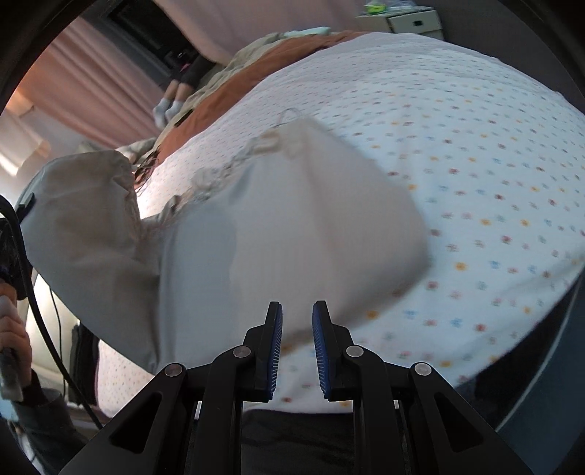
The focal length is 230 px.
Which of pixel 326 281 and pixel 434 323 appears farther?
pixel 326 281

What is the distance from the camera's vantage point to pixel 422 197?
18.8 centimetres

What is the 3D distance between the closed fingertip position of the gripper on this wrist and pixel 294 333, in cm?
7.5

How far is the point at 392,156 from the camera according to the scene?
22.5cm

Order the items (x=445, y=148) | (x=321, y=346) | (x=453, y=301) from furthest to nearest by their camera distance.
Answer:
1. (x=445, y=148)
2. (x=453, y=301)
3. (x=321, y=346)

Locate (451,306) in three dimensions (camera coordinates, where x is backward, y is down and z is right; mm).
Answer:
(-143, 43, 122)

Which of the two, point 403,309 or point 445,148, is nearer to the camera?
point 403,309

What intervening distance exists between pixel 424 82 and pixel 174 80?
5.457 ft

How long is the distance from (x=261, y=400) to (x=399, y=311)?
0.454ft

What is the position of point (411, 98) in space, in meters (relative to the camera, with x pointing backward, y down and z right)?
(-0.242, -0.226, 0.171)

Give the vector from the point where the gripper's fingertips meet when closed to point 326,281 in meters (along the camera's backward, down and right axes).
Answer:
(-0.069, -0.009, 0.026)

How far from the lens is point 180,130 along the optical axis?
29.45 inches

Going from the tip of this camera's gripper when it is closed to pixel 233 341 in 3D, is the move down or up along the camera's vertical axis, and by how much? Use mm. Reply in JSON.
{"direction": "down", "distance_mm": 60}

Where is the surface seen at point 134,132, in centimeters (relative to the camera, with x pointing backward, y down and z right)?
(-122.6, -92.2, -124.6)

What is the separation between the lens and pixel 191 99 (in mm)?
1004

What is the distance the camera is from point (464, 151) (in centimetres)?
17.8

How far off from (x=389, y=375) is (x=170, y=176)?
864mm

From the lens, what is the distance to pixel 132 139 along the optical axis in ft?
4.141

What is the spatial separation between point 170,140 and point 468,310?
106.4cm

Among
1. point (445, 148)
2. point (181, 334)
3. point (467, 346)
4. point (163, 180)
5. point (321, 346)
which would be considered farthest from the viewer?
point (163, 180)

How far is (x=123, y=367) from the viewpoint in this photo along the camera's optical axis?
0.370 m

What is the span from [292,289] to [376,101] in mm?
309

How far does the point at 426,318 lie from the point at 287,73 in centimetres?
75.5

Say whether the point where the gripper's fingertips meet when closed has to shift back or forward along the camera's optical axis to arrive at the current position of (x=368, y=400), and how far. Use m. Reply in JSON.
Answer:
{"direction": "back", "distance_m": 0.076}

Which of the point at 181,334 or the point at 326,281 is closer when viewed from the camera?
the point at 326,281

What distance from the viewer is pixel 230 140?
0.519m

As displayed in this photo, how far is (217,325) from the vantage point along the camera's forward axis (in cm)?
23.9
